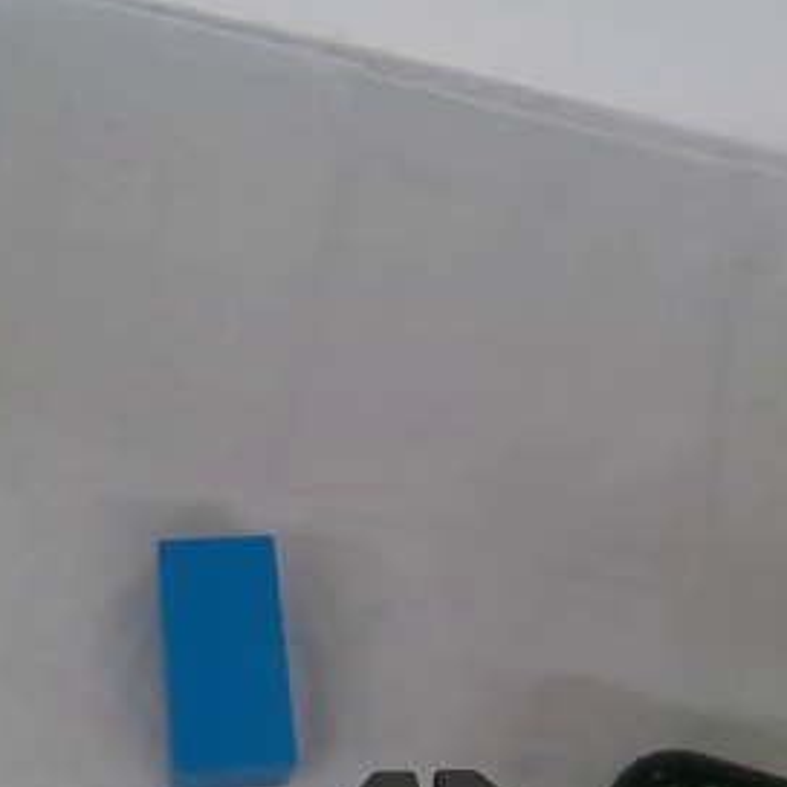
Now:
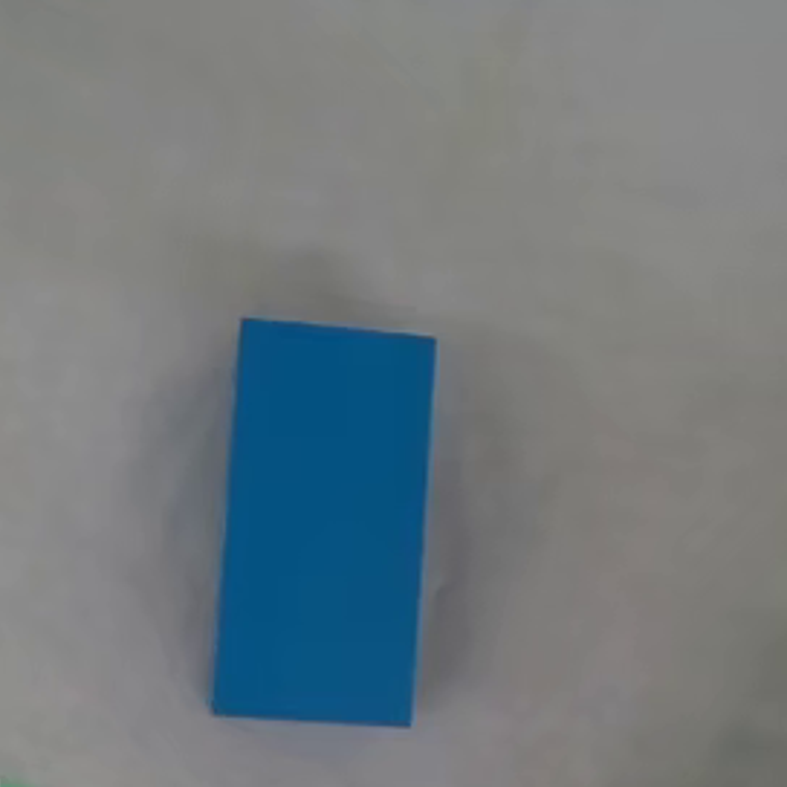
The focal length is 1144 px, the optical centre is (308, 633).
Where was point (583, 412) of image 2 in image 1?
[380, 572]
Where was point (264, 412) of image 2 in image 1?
[178, 591]
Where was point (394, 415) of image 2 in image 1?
[256, 581]
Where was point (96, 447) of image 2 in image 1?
[75, 639]
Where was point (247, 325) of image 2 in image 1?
[161, 545]
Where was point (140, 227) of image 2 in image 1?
[84, 504]
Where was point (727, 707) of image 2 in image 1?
[510, 740]
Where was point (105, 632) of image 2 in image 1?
[97, 754]
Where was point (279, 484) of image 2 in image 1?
[193, 631]
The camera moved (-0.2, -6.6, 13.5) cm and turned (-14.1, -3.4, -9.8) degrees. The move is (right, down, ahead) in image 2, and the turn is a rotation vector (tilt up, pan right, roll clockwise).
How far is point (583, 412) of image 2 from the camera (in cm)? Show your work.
In image 1: (380, 572)
Lens distortion: small
Corrected for the turn = (380, 572) rotated by (14.1, 3.4, 9.8) degrees = (488, 300)
Disparity in y = 300 - 412 = -112 px
Pixels from centre = 300 - 633 = -333 px
Depth = (focal length * move down - pixels from centre * move ahead) / disparity = (1144 * (-6.6) - (-333) * 13.5) / (-112) = (-7550.4 - (-4495.5)) / (-112) = -3054.9 / (-112) = 27.3 cm
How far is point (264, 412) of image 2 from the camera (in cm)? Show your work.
In image 1: (178, 591)
Lens distortion: small
Corrected for the turn = (178, 591) rotated by (14.1, 3.4, 9.8) degrees = (276, 286)
Disparity in y = 286 - 412 = -126 px
Pixels from centre = 286 - 633 = -347 px
Depth = (focal length * move down - pixels from centre * move ahead) / disparity = (1144 * (-6.6) - (-347) * 13.5) / (-126) = (-7550.4 - (-4684.5)) / (-126) = -2865.9 / (-126) = 22.7 cm
